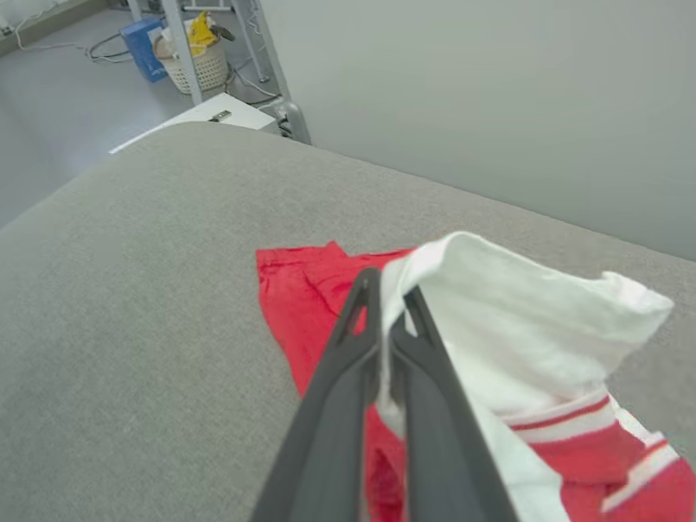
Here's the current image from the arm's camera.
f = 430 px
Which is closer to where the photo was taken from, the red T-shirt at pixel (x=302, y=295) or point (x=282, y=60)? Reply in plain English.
Looks like the red T-shirt at pixel (x=302, y=295).
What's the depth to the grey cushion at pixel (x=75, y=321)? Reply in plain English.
Around 406 mm.
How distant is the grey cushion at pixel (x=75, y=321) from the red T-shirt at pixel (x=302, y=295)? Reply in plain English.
Roughly 222 mm.
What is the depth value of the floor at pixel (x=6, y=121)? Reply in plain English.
Around 1887 mm.
